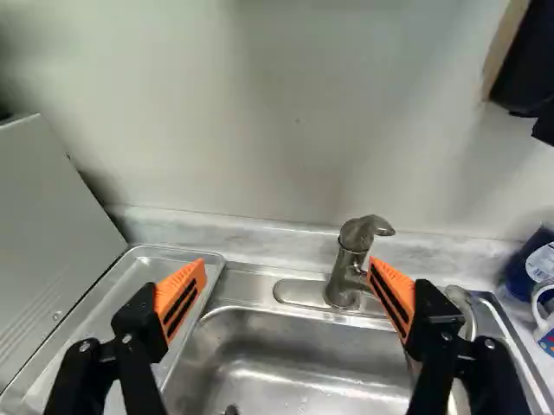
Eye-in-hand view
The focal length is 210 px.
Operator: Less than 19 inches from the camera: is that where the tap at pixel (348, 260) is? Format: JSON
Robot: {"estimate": true}
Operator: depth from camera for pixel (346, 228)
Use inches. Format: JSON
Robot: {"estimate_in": 11.7}
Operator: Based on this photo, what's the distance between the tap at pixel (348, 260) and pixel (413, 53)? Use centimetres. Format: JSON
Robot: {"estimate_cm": 28.1}
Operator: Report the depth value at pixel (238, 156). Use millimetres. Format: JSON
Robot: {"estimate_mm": 367}
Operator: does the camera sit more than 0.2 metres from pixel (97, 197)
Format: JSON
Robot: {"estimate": true}
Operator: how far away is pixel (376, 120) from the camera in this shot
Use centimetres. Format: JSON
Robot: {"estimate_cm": 29.9}
